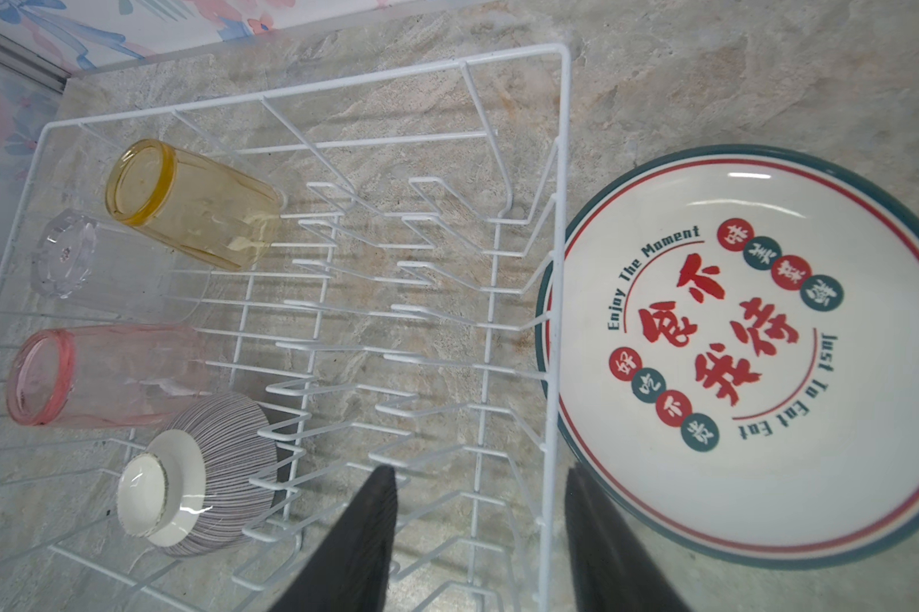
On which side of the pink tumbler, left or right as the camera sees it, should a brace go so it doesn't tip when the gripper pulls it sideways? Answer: Right.
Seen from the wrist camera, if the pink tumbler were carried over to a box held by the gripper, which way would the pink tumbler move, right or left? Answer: Right.
